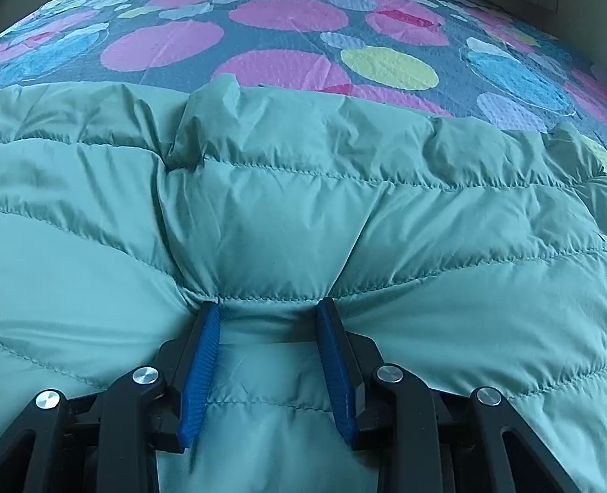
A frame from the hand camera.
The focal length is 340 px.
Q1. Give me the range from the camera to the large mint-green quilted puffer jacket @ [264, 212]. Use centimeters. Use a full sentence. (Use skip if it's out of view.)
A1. The picture puts the large mint-green quilted puffer jacket @ [264, 212] at a depth of 11.8 cm.

